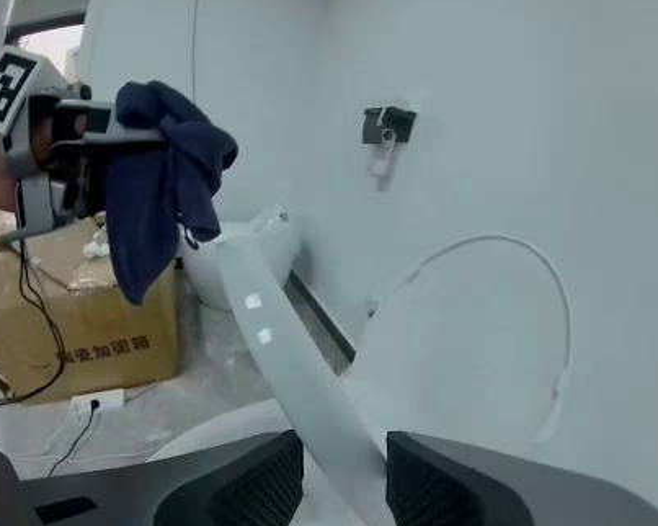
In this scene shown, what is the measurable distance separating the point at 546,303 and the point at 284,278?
4.171ft

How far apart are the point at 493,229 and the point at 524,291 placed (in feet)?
1.164

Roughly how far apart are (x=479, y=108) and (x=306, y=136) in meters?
1.242

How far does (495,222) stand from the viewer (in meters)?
0.552

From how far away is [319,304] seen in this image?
4.748ft

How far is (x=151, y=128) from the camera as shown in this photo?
155 mm

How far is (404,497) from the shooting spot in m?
0.065

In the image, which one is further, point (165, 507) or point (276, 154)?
point (276, 154)

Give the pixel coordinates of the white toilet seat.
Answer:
[289, 373]

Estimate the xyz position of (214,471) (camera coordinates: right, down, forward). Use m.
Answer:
(-0.036, 0.060, 0.054)

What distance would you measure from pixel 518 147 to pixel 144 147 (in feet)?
2.302

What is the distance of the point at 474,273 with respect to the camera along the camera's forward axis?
1.085 feet

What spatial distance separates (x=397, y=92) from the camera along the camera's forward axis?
34.18 inches

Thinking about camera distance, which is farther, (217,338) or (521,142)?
(217,338)

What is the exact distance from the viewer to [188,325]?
44.49 inches

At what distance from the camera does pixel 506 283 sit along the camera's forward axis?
287 millimetres

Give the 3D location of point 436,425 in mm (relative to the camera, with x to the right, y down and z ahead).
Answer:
(169, 250, 311)

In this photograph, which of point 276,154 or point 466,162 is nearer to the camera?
point 466,162
